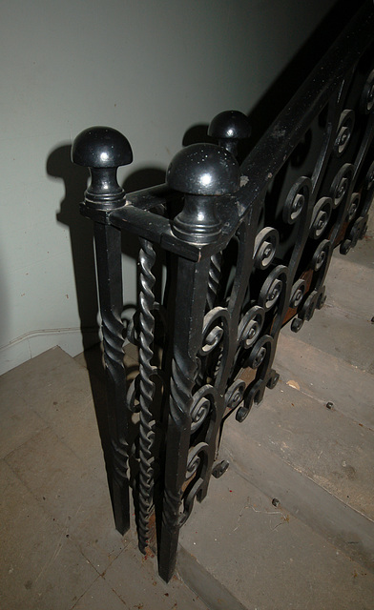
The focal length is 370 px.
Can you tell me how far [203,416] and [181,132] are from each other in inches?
74.9

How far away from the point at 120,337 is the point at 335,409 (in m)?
0.90

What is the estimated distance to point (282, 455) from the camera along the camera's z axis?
1250mm

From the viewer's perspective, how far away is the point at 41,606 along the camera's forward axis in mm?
1180

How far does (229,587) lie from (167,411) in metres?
0.56

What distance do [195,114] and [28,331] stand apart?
166cm

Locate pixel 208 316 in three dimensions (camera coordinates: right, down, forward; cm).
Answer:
(5, 3, 78)

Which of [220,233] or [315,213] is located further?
[315,213]

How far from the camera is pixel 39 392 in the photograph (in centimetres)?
180

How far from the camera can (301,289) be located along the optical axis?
49.9 inches

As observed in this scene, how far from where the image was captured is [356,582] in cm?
111

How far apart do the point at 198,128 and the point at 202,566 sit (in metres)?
2.32

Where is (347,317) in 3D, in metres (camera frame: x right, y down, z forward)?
(0.69, 0.05, 1.57)

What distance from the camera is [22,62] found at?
4.83ft

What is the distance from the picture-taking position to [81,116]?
5.73 feet

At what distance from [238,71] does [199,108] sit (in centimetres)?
45

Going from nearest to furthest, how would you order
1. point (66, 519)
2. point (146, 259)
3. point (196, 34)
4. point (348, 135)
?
1. point (146, 259)
2. point (348, 135)
3. point (66, 519)
4. point (196, 34)

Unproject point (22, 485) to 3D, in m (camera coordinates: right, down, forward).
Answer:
(-0.64, 0.71, 1.44)

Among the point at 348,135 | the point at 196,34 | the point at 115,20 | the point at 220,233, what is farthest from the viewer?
the point at 196,34

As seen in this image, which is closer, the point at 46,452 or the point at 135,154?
the point at 46,452

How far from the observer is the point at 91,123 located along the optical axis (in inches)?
70.8

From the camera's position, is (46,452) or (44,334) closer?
(46,452)

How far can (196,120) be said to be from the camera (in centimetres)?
234
